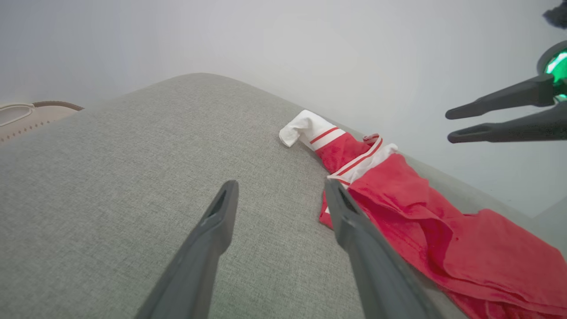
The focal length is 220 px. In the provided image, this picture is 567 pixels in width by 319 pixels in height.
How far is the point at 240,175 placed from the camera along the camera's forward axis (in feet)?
0.815

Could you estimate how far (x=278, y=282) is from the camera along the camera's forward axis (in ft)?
0.585

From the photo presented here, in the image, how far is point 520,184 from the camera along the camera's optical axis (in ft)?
1.816

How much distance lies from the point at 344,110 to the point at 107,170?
0.506 m

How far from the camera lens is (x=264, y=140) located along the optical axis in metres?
0.313

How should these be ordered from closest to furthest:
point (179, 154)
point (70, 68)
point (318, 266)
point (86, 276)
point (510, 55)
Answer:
1. point (86, 276)
2. point (318, 266)
3. point (179, 154)
4. point (510, 55)
5. point (70, 68)

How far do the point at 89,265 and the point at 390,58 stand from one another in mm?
586

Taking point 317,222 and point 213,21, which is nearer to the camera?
point 317,222

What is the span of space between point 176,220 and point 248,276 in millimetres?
79

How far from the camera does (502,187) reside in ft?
1.868

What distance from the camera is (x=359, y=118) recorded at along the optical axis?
1.876 ft

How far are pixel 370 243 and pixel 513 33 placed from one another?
0.612m

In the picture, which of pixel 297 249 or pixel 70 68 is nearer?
pixel 297 249

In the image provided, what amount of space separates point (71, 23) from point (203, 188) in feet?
2.319

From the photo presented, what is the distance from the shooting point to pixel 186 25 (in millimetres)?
565

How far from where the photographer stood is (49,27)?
51.4 cm

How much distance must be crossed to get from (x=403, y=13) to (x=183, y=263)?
1.852 feet

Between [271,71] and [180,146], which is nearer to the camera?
[180,146]

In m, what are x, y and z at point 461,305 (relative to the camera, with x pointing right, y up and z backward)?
(0.169, -0.143, -0.195)

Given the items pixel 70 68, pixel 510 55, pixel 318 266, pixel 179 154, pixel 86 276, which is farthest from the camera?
pixel 70 68

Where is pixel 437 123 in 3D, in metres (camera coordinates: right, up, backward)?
(0.383, 0.073, -0.529)

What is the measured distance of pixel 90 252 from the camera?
159 millimetres

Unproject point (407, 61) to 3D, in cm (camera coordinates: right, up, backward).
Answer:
(27.9, 20.4, -47.9)
